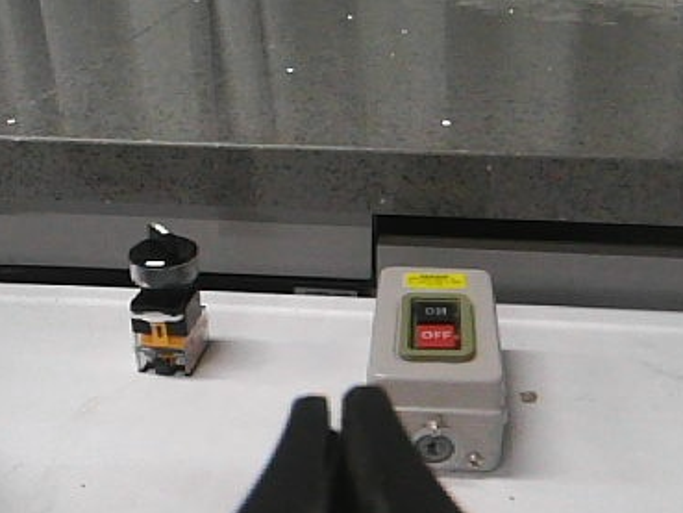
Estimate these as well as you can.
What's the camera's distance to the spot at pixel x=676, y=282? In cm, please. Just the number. 52.8
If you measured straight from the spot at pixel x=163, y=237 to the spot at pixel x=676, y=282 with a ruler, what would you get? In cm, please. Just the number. 29.1
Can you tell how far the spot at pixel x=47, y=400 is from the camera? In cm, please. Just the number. 45.7
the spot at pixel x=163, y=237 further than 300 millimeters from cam Yes.
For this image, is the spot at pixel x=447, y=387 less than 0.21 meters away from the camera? No.
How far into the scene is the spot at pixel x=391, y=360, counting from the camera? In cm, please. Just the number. 39.6
